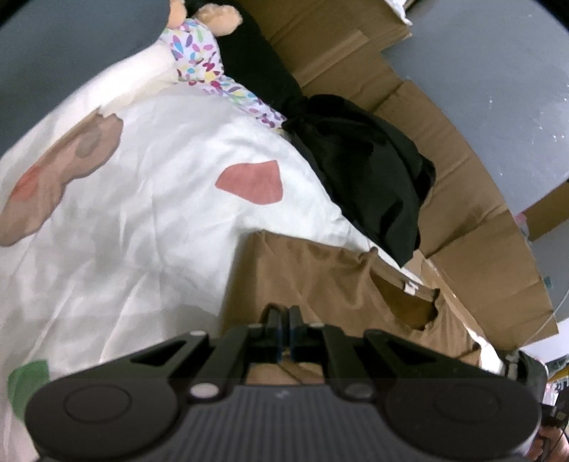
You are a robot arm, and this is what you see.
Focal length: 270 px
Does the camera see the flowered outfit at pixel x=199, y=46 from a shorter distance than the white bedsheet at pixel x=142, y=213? Nope.
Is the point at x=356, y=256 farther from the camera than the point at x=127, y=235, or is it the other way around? The point at x=356, y=256.
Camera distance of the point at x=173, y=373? 7 cm.
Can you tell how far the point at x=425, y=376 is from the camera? 6 cm.
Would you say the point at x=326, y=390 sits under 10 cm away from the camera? Yep.
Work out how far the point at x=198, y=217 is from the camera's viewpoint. 21 cm.
